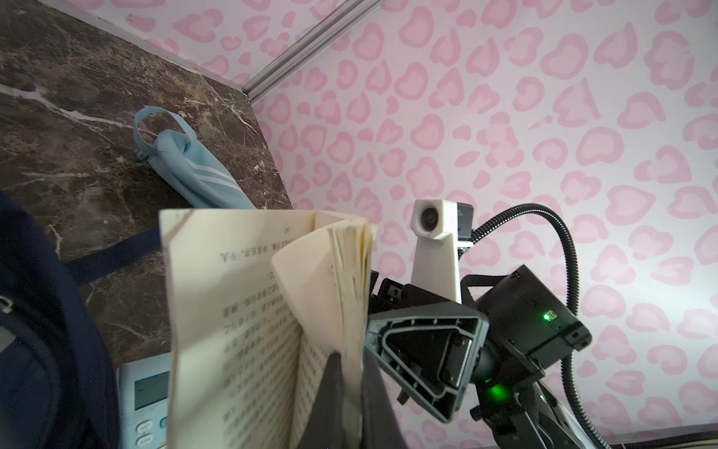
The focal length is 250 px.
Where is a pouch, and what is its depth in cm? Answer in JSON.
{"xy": [195, 171], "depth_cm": 33.0}
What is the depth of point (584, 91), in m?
0.47
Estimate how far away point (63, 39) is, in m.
0.30
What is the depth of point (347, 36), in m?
0.58
